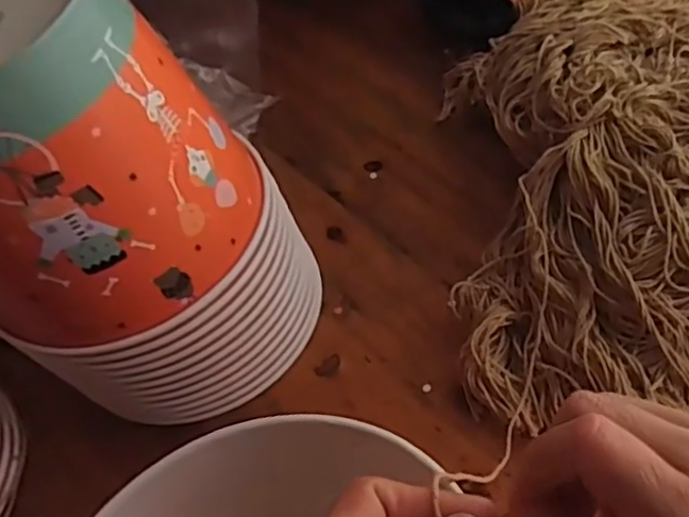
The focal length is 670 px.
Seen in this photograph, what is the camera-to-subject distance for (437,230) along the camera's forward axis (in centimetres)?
47.7

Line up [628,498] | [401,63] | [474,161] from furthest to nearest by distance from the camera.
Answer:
1. [401,63]
2. [474,161]
3. [628,498]

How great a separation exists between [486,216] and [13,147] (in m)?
0.272

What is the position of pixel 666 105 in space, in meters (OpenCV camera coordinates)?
(0.209, -0.101, 0.418)

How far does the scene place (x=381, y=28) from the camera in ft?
2.023

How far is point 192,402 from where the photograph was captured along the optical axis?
1.387 ft

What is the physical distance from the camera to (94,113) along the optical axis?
12.51 inches

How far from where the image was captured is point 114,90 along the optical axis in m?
0.321

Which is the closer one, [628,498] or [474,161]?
[628,498]

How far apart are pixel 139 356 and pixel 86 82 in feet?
0.476

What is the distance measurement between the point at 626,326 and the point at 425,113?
0.851 ft

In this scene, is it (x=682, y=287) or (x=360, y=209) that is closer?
(x=682, y=287)

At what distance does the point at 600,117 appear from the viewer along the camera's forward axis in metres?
0.411

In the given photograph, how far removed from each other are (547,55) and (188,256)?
10.01 inches

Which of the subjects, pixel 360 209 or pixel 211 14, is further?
pixel 211 14

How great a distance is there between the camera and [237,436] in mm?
273

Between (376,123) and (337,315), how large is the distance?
0.173m

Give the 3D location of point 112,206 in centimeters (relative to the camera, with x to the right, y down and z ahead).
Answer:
(-9.3, -1.9, 33.4)

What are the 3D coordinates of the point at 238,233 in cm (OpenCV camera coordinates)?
(-5.0, -1.1, 38.5)

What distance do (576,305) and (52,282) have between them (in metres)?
0.257

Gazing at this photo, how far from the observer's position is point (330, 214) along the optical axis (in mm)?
514

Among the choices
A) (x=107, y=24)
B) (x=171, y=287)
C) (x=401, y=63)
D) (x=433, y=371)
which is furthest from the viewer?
(x=401, y=63)

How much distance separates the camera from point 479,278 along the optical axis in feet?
1.380
